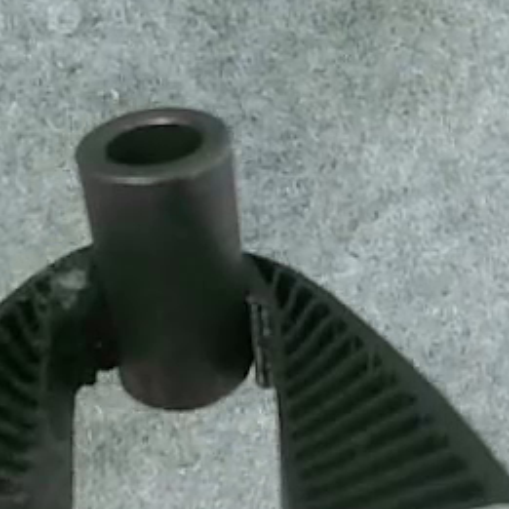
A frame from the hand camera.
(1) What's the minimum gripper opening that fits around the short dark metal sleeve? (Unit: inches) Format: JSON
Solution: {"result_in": 0.8}
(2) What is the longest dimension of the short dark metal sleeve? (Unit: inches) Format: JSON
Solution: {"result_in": 1.7}
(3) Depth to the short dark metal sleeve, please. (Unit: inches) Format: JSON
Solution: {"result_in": 4.4}
